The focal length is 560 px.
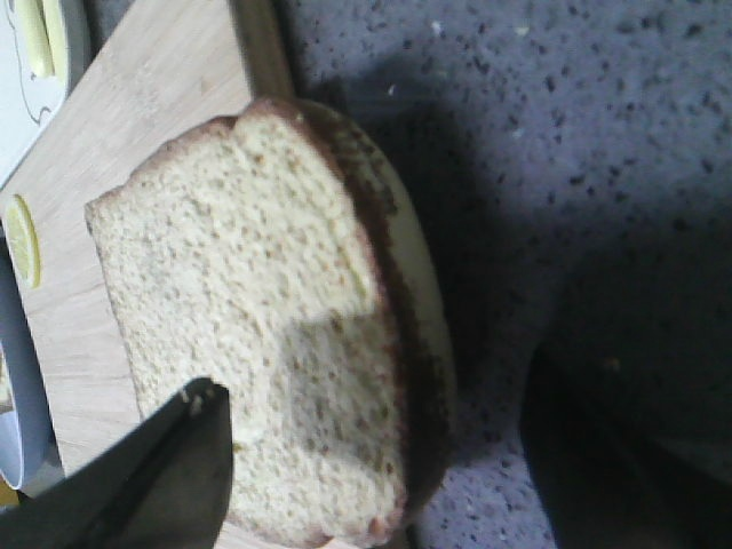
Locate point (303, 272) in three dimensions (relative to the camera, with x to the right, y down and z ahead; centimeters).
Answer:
(-1.3, 0.3, 12.5)

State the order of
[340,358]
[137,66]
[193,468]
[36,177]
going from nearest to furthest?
[193,468]
[340,358]
[137,66]
[36,177]

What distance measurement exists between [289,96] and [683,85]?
102mm

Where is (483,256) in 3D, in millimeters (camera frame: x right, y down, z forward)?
(28, -1, 131)

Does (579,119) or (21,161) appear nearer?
(579,119)

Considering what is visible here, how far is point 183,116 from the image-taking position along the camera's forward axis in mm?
187

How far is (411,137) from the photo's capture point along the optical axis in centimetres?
14.0

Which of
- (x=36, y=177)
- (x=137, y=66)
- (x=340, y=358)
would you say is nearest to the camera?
(x=340, y=358)

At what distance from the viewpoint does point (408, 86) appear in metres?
0.138

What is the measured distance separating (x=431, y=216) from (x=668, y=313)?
5.6 centimetres

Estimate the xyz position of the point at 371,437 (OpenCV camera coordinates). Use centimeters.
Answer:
(0.2, 3.7, 11.9)

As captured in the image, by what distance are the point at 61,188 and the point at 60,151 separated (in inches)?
0.76

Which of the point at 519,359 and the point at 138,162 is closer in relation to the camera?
the point at 519,359

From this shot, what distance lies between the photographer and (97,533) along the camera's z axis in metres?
0.065

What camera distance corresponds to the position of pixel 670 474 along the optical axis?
7.5cm

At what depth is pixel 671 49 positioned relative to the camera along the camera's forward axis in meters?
0.097

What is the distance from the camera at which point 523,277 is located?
0.407 ft

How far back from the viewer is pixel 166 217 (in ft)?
0.546

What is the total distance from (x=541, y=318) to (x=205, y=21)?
127 millimetres

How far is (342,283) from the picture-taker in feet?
0.383

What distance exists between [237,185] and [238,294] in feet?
0.093

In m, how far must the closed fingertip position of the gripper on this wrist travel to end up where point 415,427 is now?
0.009

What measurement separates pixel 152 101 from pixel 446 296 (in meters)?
0.130

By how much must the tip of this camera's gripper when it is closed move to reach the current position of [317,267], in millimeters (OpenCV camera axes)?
(-13, -31, 5)

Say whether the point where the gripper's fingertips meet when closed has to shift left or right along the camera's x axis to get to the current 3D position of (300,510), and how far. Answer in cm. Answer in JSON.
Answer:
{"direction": "left", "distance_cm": 1.9}

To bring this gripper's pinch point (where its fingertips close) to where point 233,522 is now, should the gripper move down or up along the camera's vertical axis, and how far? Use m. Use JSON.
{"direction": "down", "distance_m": 0.046}

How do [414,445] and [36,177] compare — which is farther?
[36,177]
